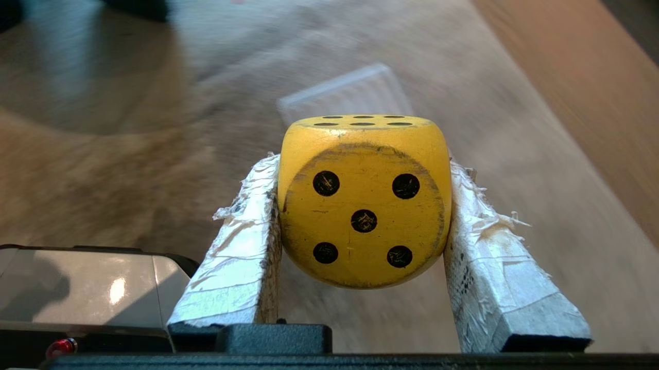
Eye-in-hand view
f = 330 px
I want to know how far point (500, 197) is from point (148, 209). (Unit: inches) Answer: 30.0
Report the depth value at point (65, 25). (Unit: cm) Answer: 83.1
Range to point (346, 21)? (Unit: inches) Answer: 32.8
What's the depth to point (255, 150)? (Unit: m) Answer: 0.746
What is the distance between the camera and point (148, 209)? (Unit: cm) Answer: 71.3
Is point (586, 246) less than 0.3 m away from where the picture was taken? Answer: No.
